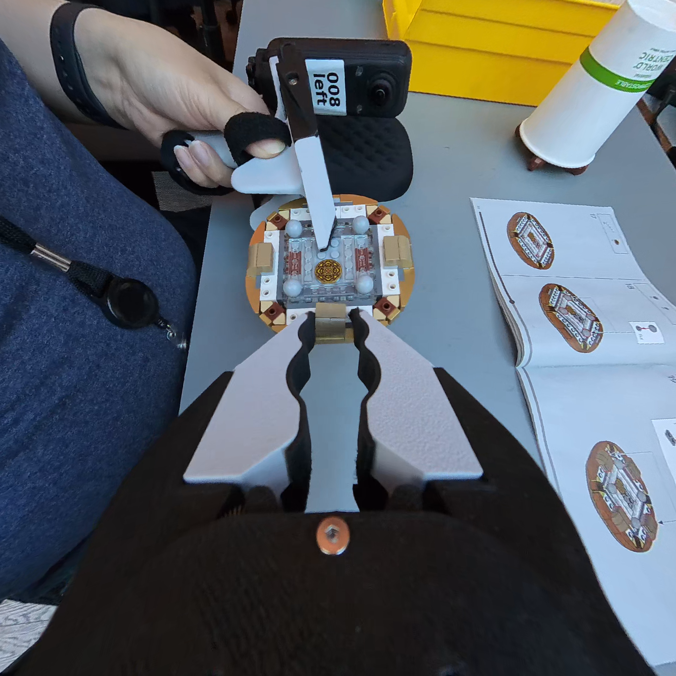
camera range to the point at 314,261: 0.169 metres
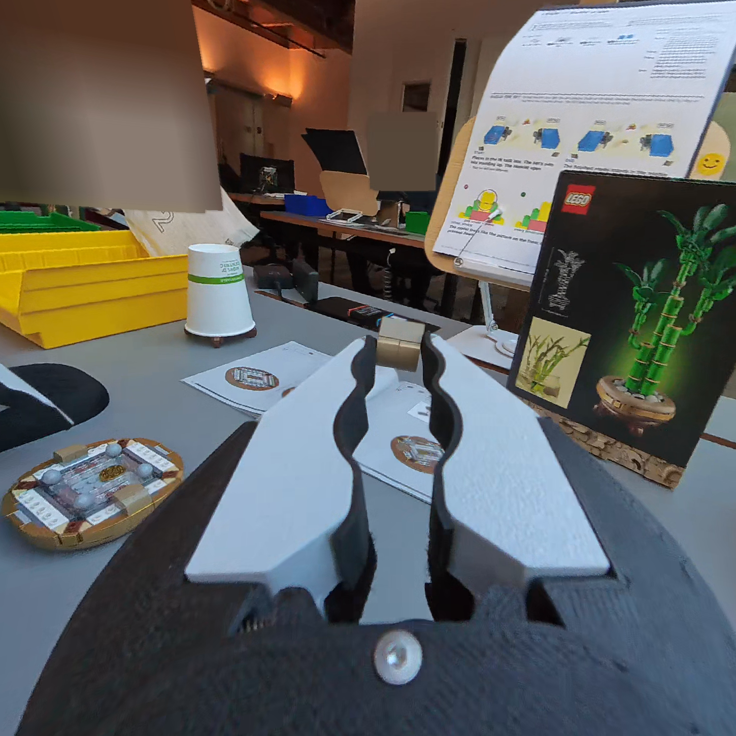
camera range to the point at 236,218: 0.656 metres
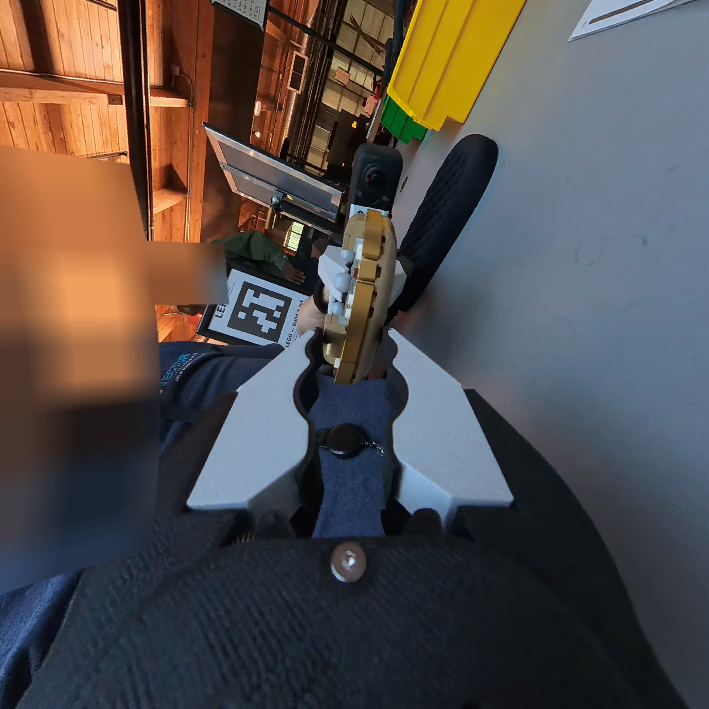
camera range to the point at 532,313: 0.156 metres
